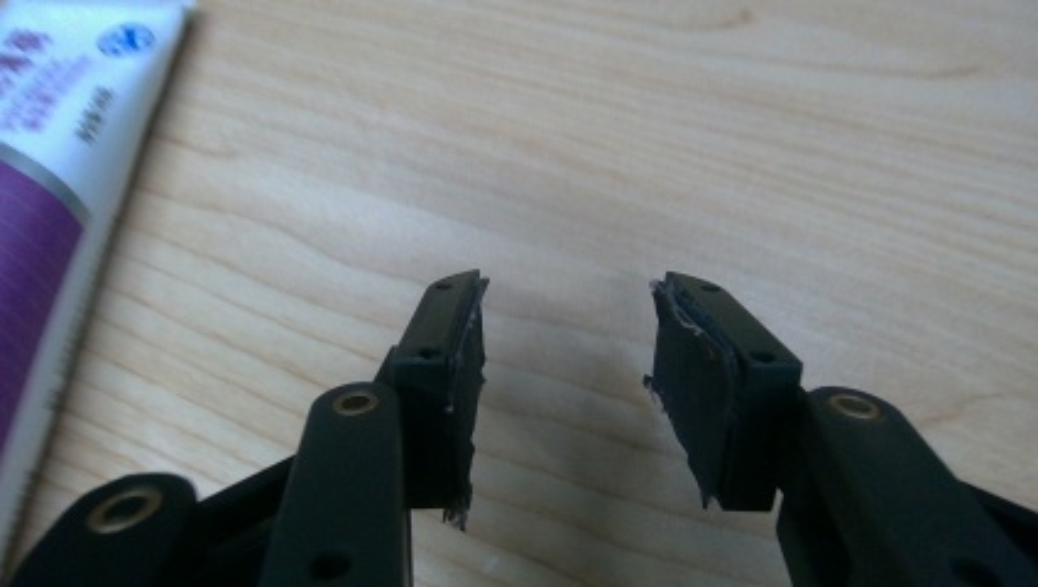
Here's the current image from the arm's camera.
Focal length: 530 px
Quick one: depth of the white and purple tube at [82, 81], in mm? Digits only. 127
